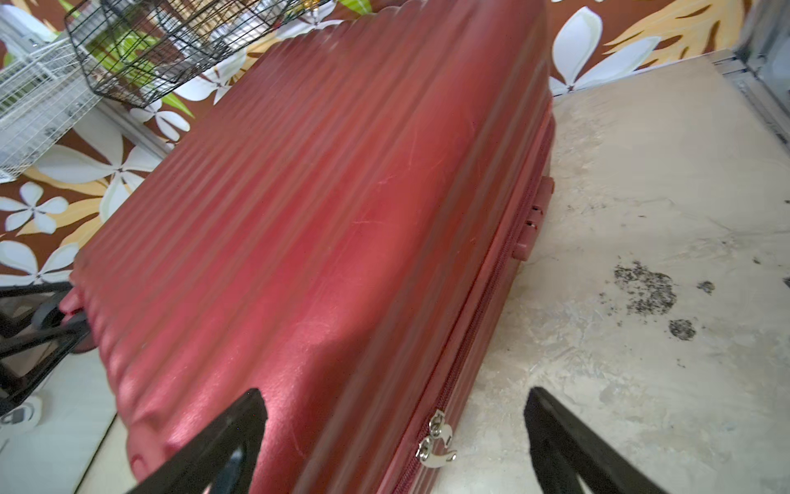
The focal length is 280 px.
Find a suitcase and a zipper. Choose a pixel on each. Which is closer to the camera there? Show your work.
Suitcase: at (303, 264), depth ≈ 13.9 cm
Zipper: at (525, 206), depth ≈ 25.3 cm
Depths: 13.9 < 25.3
Closer to the camera: suitcase
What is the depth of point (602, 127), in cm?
40.7
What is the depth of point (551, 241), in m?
0.352
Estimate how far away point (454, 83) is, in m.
0.161
